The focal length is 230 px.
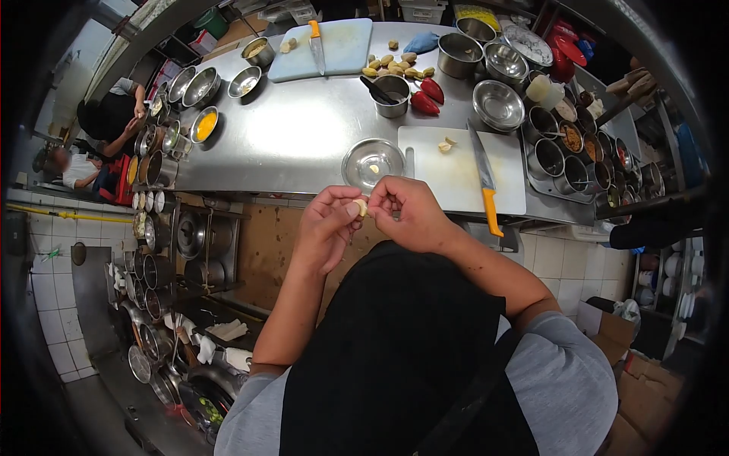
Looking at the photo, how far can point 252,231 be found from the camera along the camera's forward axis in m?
1.638

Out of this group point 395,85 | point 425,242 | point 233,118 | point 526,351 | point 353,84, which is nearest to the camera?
point 526,351

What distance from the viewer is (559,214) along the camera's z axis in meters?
0.586

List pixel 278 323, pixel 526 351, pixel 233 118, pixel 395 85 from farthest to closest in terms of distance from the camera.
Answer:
pixel 233 118
pixel 395 85
pixel 278 323
pixel 526 351

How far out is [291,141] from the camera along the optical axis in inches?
28.37

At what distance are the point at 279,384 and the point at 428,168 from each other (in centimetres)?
62.9

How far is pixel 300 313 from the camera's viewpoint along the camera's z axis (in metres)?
0.350

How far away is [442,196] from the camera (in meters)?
0.643

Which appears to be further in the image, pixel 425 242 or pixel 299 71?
pixel 299 71

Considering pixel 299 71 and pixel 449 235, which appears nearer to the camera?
pixel 449 235

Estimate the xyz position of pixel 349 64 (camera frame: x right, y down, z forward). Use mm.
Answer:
(-52, -572, 671)

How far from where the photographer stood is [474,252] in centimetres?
32.1

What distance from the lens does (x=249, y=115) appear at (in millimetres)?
760

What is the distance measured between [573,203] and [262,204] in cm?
189.4

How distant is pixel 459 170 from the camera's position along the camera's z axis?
628 mm

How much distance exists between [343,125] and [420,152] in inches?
10.30

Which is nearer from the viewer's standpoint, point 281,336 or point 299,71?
point 281,336

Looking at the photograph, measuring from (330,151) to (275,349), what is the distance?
1.877 ft

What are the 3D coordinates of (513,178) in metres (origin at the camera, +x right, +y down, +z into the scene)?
(0.454, -0.153, 0.595)

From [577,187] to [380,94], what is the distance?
0.724 metres

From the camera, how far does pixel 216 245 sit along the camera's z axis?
144.9 centimetres

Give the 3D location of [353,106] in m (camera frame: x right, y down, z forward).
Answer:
(-0.037, -0.400, 0.692)

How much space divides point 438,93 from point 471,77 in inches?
7.14
